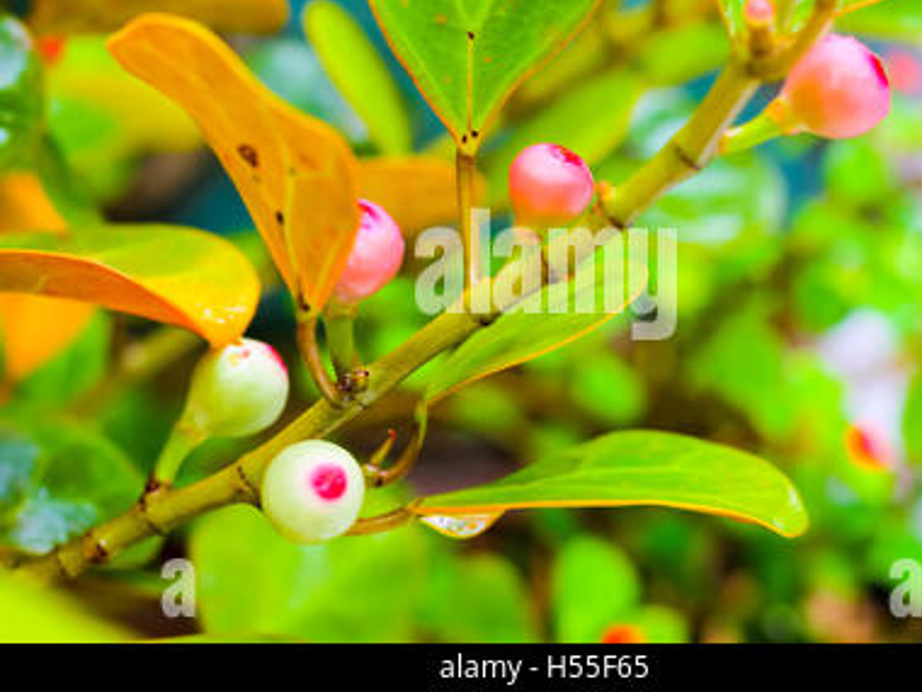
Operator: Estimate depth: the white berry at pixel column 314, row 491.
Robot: Maybe 15.6 cm.
